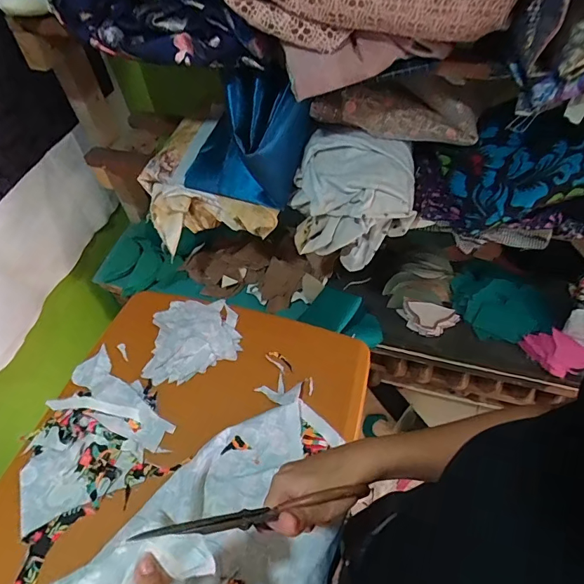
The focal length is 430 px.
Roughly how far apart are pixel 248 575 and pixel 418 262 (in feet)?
2.103

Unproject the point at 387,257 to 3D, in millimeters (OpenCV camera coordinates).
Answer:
(204, -72, 907)

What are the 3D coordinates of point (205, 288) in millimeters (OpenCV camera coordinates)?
(-194, -6, 953)

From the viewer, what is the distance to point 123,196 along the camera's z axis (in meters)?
1.033

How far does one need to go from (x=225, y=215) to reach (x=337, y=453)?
462 millimetres

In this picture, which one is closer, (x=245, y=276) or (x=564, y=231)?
(x=564, y=231)

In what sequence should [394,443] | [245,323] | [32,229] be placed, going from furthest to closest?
[32,229] → [245,323] → [394,443]

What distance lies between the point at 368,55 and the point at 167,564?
1.900 feet

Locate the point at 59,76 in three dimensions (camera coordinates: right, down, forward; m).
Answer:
(-0.438, -0.405, 0.808)

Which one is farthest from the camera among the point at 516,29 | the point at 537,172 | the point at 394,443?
the point at 537,172

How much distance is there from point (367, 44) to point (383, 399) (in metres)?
1.067

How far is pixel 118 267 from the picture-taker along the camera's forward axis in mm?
1006

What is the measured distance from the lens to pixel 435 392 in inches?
49.14

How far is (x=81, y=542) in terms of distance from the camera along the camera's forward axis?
1.845 feet

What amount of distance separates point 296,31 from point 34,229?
68.1cm

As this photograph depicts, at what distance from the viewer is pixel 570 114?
1.667 feet

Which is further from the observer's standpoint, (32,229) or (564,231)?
(32,229)

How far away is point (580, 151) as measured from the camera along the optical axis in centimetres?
59.1

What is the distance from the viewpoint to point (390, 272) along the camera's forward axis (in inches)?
35.17

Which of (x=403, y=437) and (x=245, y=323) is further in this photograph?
(x=245, y=323)

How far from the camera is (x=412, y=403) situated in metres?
1.333

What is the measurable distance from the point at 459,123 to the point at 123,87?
0.942m

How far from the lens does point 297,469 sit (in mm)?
386
